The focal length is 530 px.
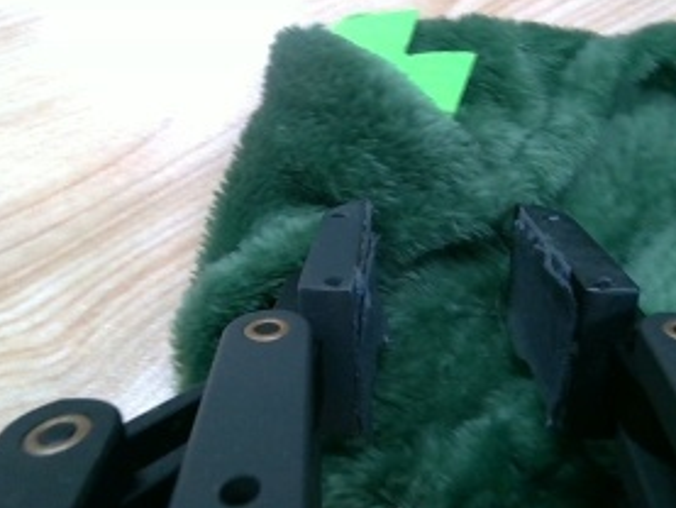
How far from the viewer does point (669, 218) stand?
98 millimetres

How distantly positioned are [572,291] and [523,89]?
0.055 meters

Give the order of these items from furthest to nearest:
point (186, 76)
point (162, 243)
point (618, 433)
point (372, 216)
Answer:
point (186, 76), point (162, 243), point (372, 216), point (618, 433)

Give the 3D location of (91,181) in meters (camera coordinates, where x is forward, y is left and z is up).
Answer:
(0.126, 0.056, 0.017)

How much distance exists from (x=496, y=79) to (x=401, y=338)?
0.192ft

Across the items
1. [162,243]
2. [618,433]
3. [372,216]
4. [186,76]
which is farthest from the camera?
[186,76]

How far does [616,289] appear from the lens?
67 mm

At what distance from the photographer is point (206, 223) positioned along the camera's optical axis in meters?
0.121

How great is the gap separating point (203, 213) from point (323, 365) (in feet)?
0.203

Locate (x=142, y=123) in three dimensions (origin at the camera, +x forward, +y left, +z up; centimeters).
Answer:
(13.5, 4.8, 3.2)

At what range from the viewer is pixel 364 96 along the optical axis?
0.097 m

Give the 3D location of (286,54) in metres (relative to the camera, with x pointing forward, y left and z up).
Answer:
(0.107, 0.010, 0.040)

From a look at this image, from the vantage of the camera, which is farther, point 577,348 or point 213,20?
point 213,20

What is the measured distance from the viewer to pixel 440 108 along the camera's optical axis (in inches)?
3.80

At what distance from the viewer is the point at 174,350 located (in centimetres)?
10.3

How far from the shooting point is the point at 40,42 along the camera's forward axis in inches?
5.81

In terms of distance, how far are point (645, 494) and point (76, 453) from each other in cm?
6.2

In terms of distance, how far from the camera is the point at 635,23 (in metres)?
0.154

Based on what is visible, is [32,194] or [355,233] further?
[32,194]

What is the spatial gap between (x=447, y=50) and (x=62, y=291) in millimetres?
95

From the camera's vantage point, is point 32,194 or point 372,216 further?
point 32,194

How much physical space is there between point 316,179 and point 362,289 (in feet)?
0.092

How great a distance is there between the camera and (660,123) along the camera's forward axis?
109mm
